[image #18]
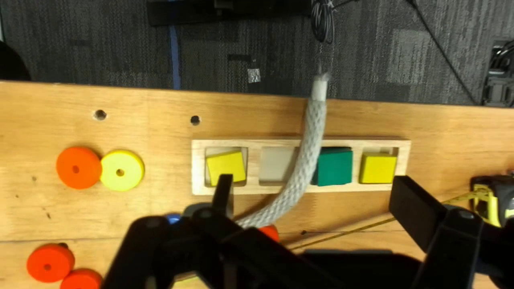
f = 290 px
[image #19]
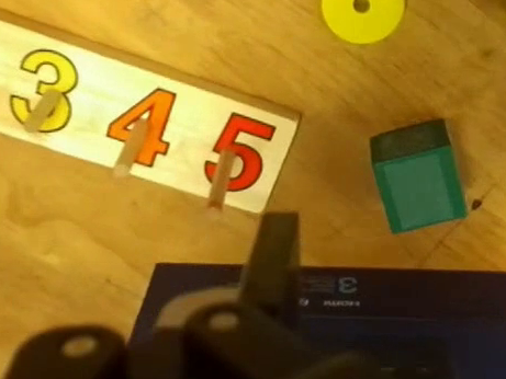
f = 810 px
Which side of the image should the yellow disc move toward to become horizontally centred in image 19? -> left
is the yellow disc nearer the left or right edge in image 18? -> left
